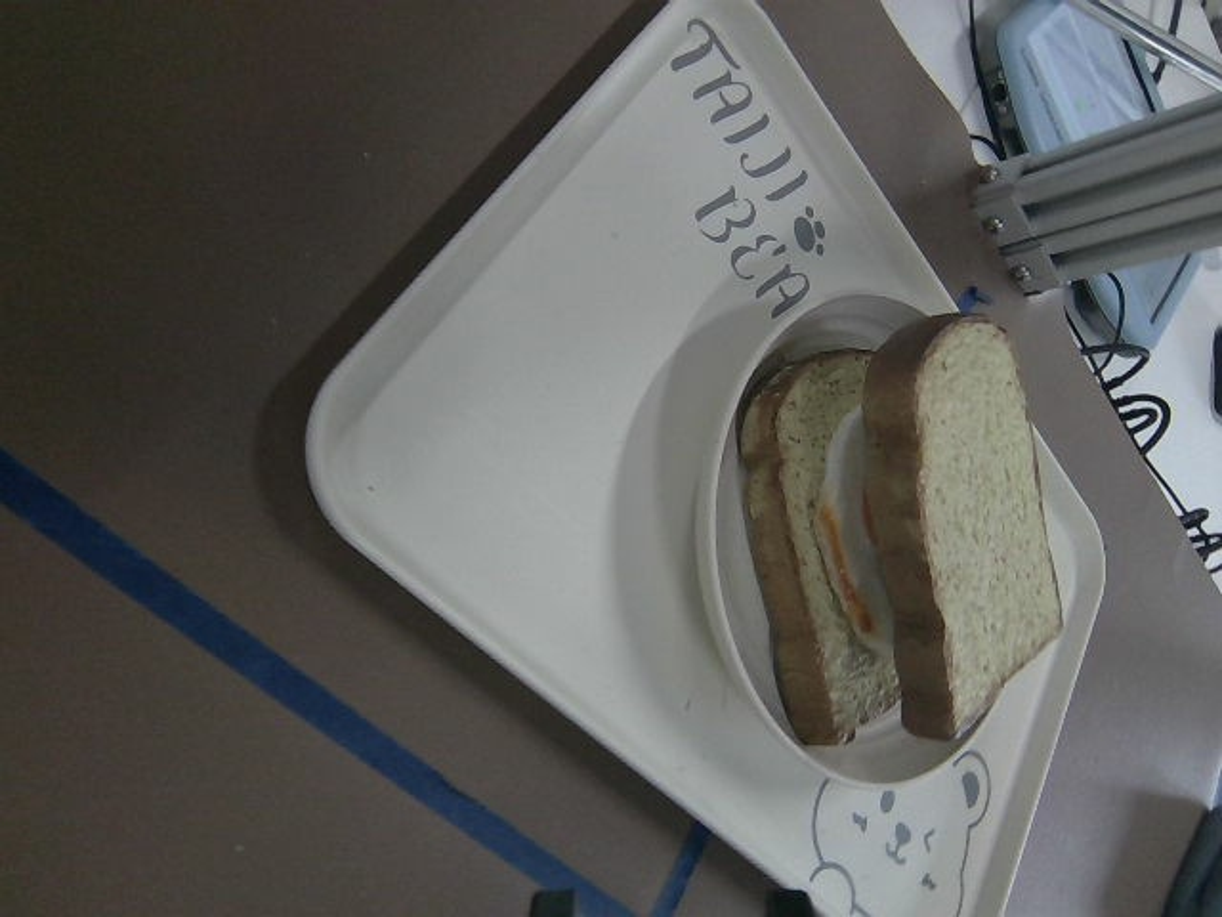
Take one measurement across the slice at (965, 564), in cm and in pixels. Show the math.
True size: about 14.4 cm
Opposite edges: (927, 320), (988, 705)
Apparent size = sqrt((988 - 927)^2 + (705 - 320)^2) = 390 px
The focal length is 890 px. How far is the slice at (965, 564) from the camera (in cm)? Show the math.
Depth = focal length * true size / apparent size = 890 * 14.4 / 390 = 32.9 cm
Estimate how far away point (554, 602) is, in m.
0.284
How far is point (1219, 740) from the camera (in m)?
0.581
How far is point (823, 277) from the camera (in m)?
0.374
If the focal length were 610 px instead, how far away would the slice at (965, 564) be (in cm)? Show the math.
Depth = focal length * true size / apparent size = 610 * 14.4 / 390 = 22.5 cm
